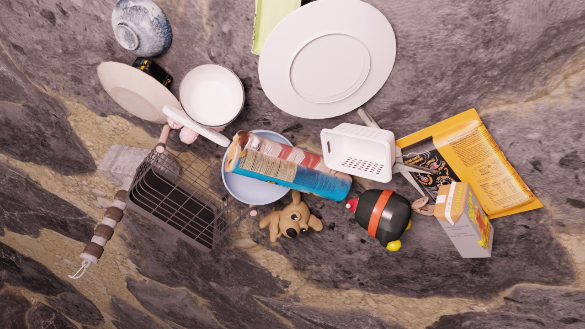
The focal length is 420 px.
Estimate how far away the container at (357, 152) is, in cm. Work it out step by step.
Edge pixels: (322, 152), (395, 152)
Real span ≈ 12.5 cm
Span in pixels = 395 − 322 = 73 px
Distance = focal length × real span / span in pixels = 420 × 12.5 / 73 = 71.9 cm
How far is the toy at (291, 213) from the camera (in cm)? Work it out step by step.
Edge pixels: (269, 239), (309, 209)
Real span ≈ 10.9 cm
Span in pixels = √((309 − 269)² + (239 − 209)²) = 50 px
Distance = focal length × real span / span in pixels = 420 × 10.9 / 50 = 91.6 cm
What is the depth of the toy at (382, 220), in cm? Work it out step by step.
Edge pixels: (347, 201), (401, 245)
Real span ≈ 13.3 cm
Span in pixels = √((401 − 347)² + (245 − 201)²) = 70 px
Distance = focal length × real span / span in pixels = 420 × 13.3 / 70 = 79.8 cm
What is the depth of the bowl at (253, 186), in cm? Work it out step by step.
Edge pixels: (256, 129), (256, 205)
Real span ≈ 15.0 cm
Span in pixels = 205 − 129 = 76 px
Distance = focal length × real span / span in pixels = 420 × 15.0 / 76 = 82.9 cm
